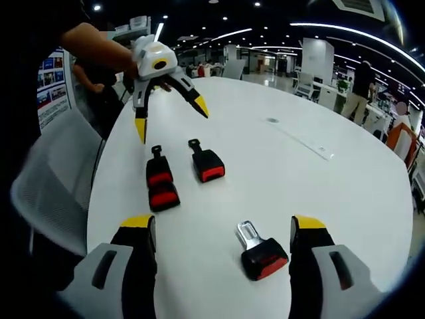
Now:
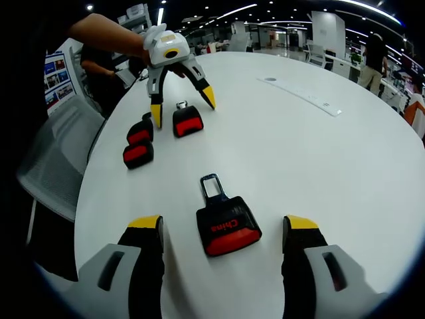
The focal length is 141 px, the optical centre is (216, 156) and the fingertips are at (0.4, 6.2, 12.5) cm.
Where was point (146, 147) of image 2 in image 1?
[174, 194]
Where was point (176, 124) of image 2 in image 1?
[203, 171]
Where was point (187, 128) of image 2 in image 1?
[210, 175]
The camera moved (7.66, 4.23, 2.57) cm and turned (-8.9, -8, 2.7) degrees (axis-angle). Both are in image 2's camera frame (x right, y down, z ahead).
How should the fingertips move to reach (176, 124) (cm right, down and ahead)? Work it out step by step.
In image 1: (203, 171)
Lens distortion: small
Corrected for the turn = (203, 171) rotated by (8.9, 8, -2.7) degrees = (223, 149)
Parallax in x = 223 - 176 = 47 px
Pixels from centre = 223 - 216 = 7 px
Depth = (focal length * move right - pixels from centre * move ahead) / parallax = (141 * 7.66 - 7 * 2.57) / 47 = (1080.06 - 17.99) / 47 = 1062.07 / 47 = 22.6 cm
Right of the camera ~ -6.7 cm
Down from the camera ~ -5.4 cm
Offset = (right, down, depth) - fingertips = (-6.7, -5.4, 22.6) - (0.4, 6.2, 12.5) = (-7.1, -11.6, 10.1) cm
Is that point where the fingertips would close? no
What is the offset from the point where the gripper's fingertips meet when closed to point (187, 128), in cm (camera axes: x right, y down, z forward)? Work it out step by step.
In image 1: (210, 175)
Lens distortion: small
Corrected for the turn = (210, 175) rotated by (8.9, 8, -2.7) degrees = (230, 153)
Parallax in x = 230 - 187 = 43 px
Pixels from centre = 230 - 216 = 14 px
Depth = (focal length * move right - pixels from centre * move ahead) / parallax = (141 * 7.66 - 14 * 2.57) / 43 = (1080.06 - 35.98) / 43 = 1044.08 / 43 = 24.3 cm
Right of the camera ~ -5.1 cm
Down from the camera ~ -4.9 cm
Offset = (right, down, depth) - fingertips = (-5.1, -4.9, 24.3) - (0.4, 6.2, 12.5) = (-5.5, -11.1, 11.8) cm
Is that point where the fingertips would close? no
